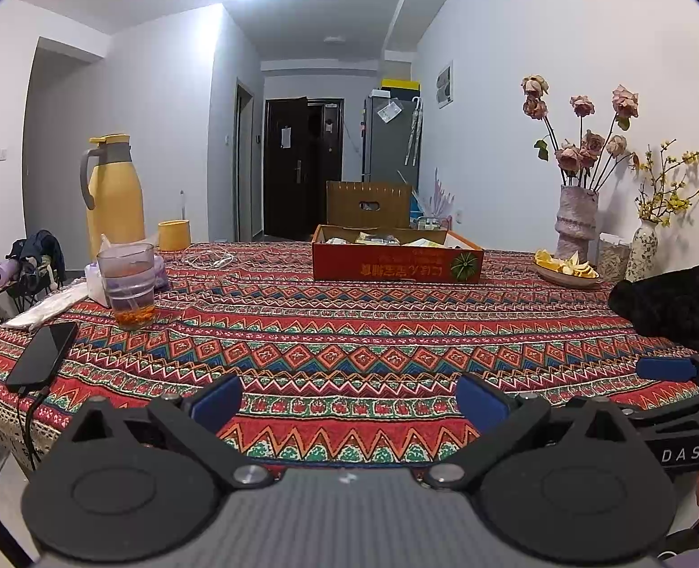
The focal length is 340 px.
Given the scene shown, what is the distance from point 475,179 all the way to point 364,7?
2.34m

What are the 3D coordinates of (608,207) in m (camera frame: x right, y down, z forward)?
(0.798, -0.244, 0.790)

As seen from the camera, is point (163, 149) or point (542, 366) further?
point (163, 149)

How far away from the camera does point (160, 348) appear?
350 millimetres

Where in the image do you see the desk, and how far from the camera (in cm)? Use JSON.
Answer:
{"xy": [353, 336], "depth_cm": 41.3}

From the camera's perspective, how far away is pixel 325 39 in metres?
3.42

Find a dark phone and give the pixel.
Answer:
(42, 354)

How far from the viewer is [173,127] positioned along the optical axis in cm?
256.0

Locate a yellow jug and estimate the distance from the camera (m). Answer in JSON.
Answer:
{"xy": [113, 193], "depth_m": 0.551}

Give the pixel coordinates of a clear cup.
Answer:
[127,285]

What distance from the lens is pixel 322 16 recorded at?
278.6cm

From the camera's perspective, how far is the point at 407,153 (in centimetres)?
322.1

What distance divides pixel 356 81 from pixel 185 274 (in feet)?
16.06

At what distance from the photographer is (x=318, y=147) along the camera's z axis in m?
4.73

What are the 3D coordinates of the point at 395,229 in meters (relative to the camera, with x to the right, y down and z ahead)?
(0.114, -0.135, 0.826)

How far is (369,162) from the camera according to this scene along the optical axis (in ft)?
10.71

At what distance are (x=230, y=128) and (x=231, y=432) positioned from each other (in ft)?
12.19

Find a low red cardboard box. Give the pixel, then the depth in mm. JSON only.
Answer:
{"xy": [398, 262], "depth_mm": 618}

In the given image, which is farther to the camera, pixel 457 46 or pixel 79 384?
pixel 457 46

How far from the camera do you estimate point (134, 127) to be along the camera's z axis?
2.51 m

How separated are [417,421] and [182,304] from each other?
39.9 centimetres

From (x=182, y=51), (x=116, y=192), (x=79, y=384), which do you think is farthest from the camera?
(x=182, y=51)
